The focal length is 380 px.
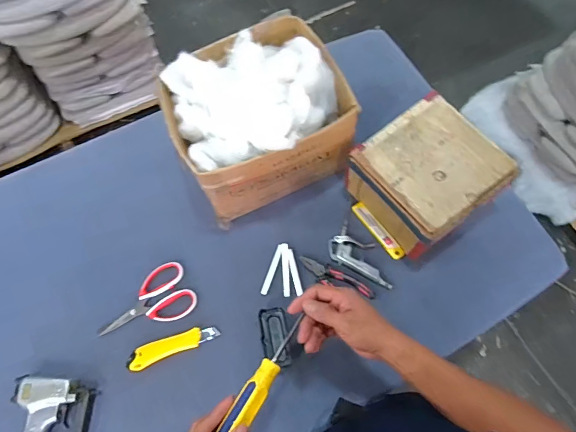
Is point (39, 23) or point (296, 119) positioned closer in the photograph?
point (296, 119)

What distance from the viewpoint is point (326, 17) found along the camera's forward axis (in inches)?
80.79

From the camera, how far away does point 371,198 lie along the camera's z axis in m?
0.750

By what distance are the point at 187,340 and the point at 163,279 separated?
0.134m

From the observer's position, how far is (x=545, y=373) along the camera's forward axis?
51.18 inches

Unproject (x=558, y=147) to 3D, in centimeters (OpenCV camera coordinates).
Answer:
(99.2, -25.0, 137.4)

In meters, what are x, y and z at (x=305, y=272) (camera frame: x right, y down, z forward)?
(0.035, 0.109, 0.730)

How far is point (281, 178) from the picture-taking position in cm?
71.8

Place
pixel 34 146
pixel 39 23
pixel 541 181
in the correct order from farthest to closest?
1. pixel 34 146
2. pixel 541 181
3. pixel 39 23

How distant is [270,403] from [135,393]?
0.825ft

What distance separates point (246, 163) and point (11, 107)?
1.371 meters

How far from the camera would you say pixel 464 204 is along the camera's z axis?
63.3 cm

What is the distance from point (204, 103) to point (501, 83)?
1.314 metres

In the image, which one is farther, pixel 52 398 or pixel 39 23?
pixel 39 23

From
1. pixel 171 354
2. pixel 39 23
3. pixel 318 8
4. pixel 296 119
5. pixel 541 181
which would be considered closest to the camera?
pixel 296 119

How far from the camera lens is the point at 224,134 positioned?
2.144 ft

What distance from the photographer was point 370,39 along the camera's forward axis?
976mm

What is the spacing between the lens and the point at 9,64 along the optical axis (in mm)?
1397

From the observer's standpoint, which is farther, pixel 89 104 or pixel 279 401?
pixel 89 104

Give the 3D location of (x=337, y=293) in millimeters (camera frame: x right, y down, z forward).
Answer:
(65, 102, 490)

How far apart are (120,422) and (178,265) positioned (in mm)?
294

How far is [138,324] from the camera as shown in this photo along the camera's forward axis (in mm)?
716

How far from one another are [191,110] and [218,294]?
1.112 ft
